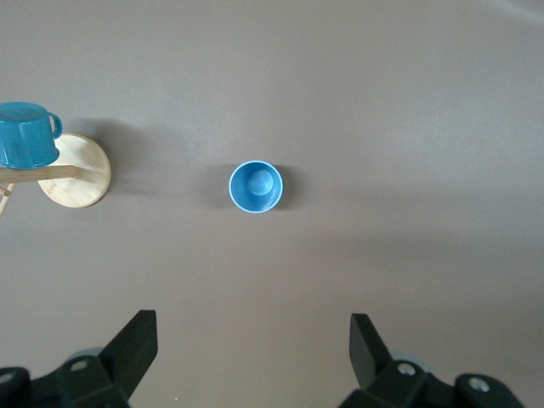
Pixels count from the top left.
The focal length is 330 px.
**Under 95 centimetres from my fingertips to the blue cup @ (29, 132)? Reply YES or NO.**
YES

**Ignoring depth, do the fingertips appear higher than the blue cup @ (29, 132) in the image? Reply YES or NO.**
NO

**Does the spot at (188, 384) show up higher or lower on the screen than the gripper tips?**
lower

